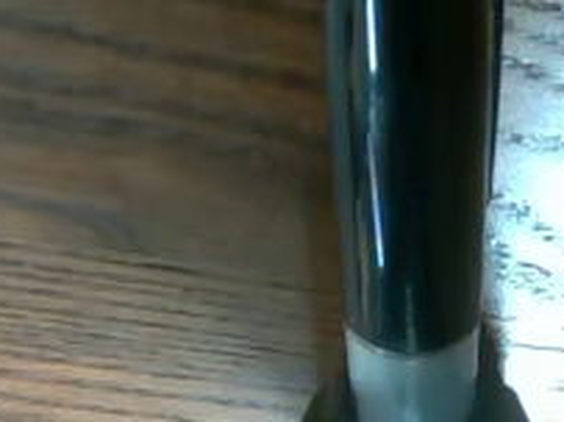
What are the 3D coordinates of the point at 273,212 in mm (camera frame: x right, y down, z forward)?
(0, 0, 88)

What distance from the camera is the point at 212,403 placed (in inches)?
4.08

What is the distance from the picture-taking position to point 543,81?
0.079 metres

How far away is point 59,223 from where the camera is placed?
3.58 inches

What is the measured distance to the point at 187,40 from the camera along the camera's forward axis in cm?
7.9

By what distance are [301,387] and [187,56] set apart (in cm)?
4.1

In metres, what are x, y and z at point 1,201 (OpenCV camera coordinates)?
(-0.026, -0.001, 0.090)

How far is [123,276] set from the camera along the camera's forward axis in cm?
9.4

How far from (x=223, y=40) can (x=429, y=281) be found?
0.089 feet

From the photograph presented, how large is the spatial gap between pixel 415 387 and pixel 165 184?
3.0cm

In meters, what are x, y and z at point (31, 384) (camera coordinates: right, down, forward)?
(-0.026, 0.018, 0.103)

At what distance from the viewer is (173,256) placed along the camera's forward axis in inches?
3.63

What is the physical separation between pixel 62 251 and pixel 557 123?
4.9 centimetres

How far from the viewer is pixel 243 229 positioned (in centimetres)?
9.0

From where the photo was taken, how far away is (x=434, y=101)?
0.069 m

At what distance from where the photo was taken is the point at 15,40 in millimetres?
80
